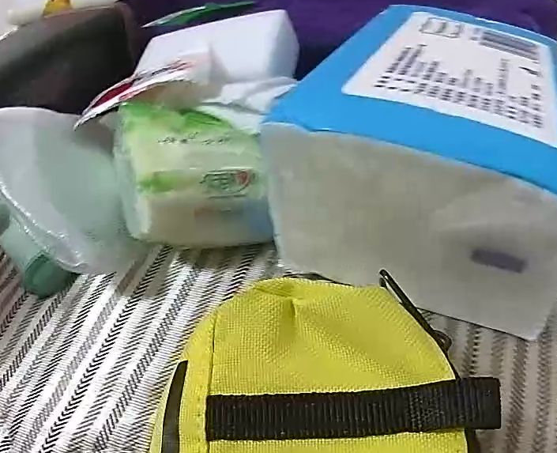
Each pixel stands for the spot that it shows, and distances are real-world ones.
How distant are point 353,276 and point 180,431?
75 mm

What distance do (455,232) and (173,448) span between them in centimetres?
8.9

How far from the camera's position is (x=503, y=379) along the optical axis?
0.421 ft

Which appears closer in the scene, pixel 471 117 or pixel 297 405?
pixel 297 405

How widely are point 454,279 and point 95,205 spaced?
0.118 meters

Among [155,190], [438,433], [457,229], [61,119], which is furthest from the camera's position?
[61,119]

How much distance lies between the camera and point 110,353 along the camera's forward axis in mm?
145

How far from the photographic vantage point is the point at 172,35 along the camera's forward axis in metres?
0.253

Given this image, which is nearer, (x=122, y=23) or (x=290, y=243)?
(x=290, y=243)

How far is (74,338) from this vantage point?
151mm

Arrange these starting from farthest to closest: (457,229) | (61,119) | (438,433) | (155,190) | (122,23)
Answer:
(122,23) → (61,119) → (155,190) → (457,229) → (438,433)

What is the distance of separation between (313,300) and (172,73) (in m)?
0.130

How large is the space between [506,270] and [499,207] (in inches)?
0.84

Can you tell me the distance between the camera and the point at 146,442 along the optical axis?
121mm

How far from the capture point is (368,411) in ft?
0.318

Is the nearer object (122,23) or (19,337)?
(19,337)

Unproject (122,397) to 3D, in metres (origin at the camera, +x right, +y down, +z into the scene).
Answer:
(-0.047, 0.048, 0.132)

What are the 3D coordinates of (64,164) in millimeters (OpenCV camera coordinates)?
(-80, -27, 173)

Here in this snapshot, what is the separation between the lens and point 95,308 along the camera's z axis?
0.525ft

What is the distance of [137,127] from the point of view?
0.174 m

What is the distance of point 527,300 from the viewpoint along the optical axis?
4.96 inches

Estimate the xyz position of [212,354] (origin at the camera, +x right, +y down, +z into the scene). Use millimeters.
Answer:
(-16, 30, 112)

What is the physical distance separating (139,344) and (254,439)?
0.065 m
